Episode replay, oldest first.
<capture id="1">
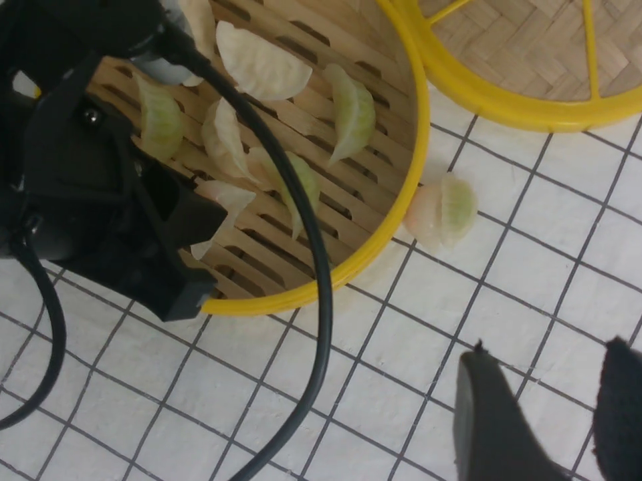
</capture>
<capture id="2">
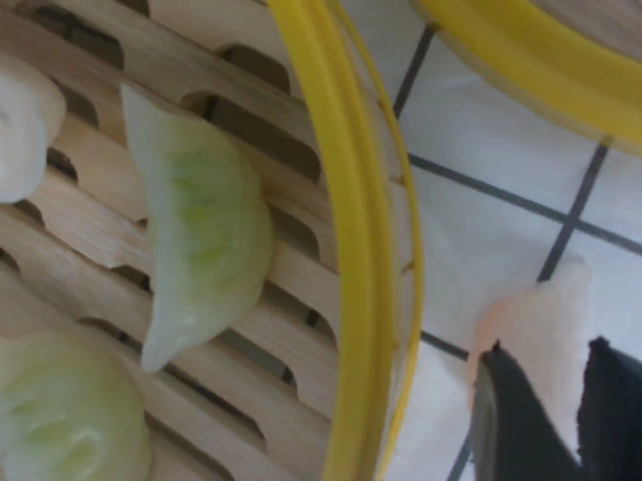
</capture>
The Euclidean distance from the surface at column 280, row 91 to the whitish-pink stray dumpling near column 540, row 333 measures 7.9 cm.
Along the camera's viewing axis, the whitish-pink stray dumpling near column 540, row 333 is 13.8 cm out.
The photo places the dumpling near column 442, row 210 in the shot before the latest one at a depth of 37.5 cm.
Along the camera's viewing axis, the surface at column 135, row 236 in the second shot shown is 13.9 cm out.
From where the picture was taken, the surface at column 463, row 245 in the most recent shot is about 14.5 cm away.
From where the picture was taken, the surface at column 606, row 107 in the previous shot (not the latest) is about 37.8 cm away.
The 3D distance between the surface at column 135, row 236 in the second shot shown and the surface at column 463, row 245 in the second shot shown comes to 7.7 cm.
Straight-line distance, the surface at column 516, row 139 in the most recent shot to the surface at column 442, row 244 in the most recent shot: 2.9 cm.
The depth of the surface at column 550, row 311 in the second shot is 13.8 cm.
